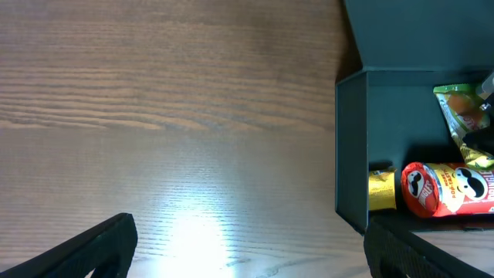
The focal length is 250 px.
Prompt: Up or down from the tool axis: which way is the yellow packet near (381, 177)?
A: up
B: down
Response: B: down

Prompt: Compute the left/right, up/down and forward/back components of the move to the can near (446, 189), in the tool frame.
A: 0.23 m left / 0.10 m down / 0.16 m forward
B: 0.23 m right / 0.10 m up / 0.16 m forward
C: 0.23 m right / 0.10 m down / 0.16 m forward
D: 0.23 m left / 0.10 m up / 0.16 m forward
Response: C: 0.23 m right / 0.10 m down / 0.16 m forward

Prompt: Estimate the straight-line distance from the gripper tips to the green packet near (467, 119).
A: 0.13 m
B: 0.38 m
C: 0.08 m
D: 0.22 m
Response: B: 0.38 m

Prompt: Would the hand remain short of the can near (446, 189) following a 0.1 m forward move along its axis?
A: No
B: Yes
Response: B: Yes

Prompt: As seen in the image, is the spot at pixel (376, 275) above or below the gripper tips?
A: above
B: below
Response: B: below

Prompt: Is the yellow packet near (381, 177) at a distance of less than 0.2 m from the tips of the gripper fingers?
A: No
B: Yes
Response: A: No

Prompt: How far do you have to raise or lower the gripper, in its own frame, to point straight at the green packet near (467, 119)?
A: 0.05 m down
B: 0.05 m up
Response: A: 0.05 m down

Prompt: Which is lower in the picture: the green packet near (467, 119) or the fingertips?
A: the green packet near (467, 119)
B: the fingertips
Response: B: the fingertips

